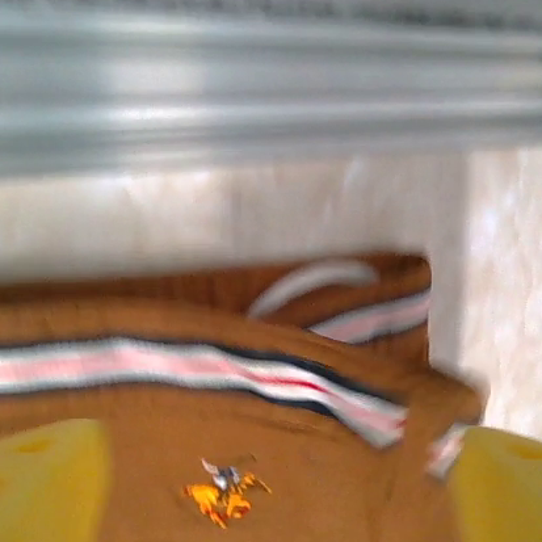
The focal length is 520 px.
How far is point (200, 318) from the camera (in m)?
0.185
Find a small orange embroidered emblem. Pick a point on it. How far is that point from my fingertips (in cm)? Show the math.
Where the fingertips would meet: at (281, 448), depth ≈ 9.4 cm
Small orange embroidered emblem: at (221, 499), depth ≈ 21.4 cm
Forward = object depth − fingertip depth = 21.4 − 9.4 = 12.0 cm
Right of the fingertips ≈ -2.4 cm
Down from the fingertips ≈ 6.5 cm
Distance = √(forward² + right² + down²) = √(12.0² + (-2.4)² + 6.5²) = 13.9 cm
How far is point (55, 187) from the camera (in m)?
0.186
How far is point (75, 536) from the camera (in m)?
0.083
